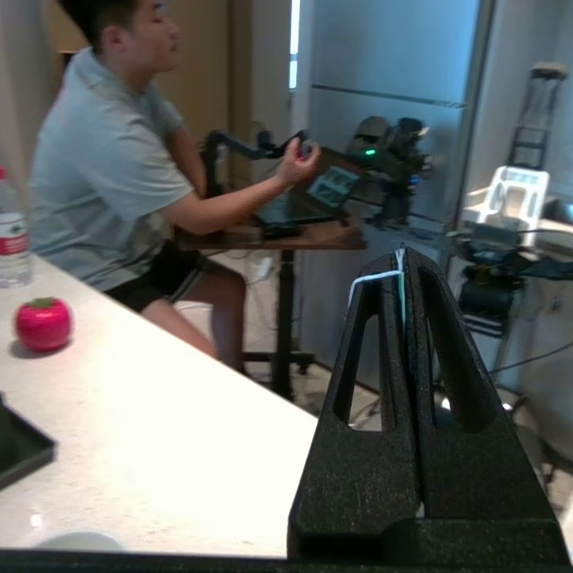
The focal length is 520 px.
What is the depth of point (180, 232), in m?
1.440
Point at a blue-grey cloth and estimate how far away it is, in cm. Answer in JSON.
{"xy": [105, 180], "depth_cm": 120.2}
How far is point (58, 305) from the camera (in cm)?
74.8
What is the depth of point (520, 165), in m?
1.397
